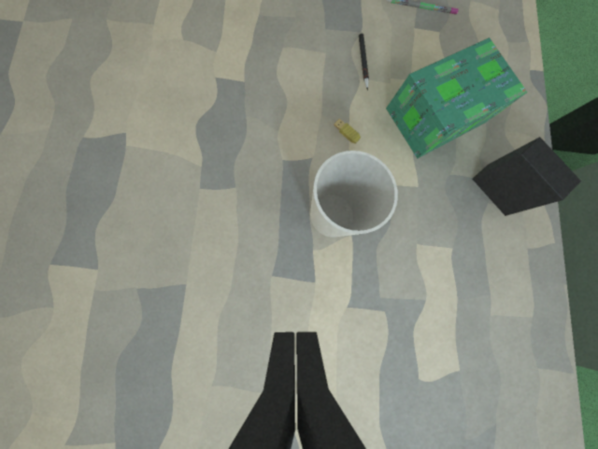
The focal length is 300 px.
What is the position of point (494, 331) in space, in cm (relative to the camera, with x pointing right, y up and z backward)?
(26.9, -14.7, -41.1)

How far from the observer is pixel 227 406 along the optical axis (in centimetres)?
35.8

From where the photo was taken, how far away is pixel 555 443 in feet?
1.285

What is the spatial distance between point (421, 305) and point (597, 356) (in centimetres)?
136.7

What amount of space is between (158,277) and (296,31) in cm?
41.6

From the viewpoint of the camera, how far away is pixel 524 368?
0.406m

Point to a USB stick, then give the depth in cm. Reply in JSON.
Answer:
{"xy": [348, 131], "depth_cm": 43.4}

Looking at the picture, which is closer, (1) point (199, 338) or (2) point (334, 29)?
(1) point (199, 338)

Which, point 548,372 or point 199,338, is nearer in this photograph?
point 199,338

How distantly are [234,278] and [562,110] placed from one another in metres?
2.004

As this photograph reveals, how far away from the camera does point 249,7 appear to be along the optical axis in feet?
1.527

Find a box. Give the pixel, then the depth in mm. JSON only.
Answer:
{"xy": [526, 179], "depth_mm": 379}

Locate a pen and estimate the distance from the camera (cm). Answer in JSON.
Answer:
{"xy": [363, 60], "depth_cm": 46.1}

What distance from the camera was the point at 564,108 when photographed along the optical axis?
1.578m

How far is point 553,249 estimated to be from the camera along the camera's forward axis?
0.445 metres

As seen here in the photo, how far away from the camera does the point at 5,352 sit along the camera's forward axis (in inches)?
13.51

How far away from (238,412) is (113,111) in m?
0.423

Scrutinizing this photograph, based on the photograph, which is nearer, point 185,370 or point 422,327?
point 185,370

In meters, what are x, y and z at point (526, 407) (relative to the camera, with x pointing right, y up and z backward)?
(0.301, -0.242, -0.397)

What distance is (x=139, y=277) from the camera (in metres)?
0.374

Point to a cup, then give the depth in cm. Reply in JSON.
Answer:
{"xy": [352, 195], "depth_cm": 39.7}
